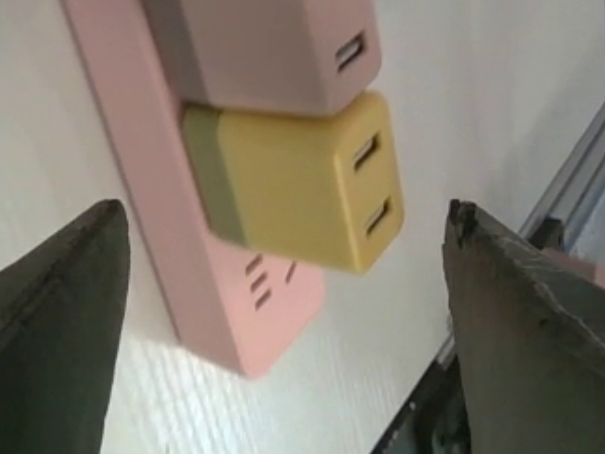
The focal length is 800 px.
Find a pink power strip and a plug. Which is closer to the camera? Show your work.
Pink power strip: at (242, 300), depth: about 22.5 cm
Plug: at (298, 175), depth: about 17.9 cm
Depths: 17.9 < 22.5
Closer: plug
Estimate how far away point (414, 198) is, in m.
0.368
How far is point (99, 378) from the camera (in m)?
0.123
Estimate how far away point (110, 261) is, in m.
0.131
